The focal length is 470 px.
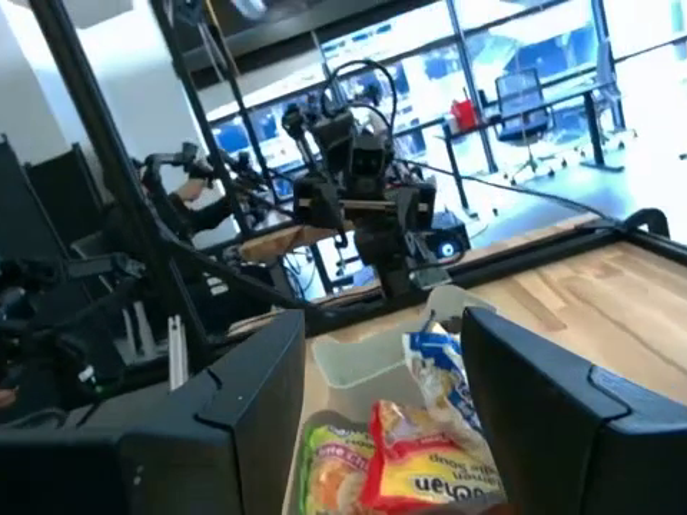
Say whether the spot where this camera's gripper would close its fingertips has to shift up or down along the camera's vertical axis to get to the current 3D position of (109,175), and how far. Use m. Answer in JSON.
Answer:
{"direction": "up", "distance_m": 0.143}

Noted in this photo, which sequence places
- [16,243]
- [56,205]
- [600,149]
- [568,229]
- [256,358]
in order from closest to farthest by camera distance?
[256,358] → [568,229] → [16,243] → [56,205] → [600,149]

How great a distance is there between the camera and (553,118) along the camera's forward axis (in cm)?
450.2

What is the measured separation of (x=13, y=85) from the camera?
3555 millimetres

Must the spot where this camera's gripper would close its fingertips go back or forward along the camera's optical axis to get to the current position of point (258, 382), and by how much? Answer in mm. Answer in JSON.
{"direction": "back", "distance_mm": 39}

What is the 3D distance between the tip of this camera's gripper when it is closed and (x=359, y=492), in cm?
25.6

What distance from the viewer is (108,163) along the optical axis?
0.704 metres

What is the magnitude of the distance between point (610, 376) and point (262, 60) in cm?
521.5

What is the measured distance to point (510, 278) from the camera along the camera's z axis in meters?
0.750

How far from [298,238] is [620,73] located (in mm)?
4089

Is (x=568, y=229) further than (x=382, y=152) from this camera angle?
Yes

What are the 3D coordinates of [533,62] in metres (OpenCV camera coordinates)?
(1.848, -1.901, 4.464)

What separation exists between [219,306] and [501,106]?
3.658 m

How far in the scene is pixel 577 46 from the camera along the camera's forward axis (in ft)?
14.506

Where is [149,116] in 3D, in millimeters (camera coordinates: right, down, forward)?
(-1879, -1369, 4496)

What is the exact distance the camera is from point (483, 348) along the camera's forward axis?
0.302 feet

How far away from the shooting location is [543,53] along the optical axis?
4452 millimetres

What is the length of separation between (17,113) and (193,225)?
8.643 ft

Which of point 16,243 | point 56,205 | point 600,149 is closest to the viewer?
point 16,243

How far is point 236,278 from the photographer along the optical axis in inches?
29.91

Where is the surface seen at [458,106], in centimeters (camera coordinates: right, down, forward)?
(114.0, -149.1, 455.9)

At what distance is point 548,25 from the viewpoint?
440.3 cm

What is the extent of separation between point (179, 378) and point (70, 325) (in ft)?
0.926

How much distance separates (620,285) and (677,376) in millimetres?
210

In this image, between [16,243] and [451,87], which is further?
[451,87]

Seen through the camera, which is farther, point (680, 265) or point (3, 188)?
point (3, 188)

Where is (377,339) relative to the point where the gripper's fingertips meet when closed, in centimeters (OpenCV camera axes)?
(3.1, 8.6, 48.0)
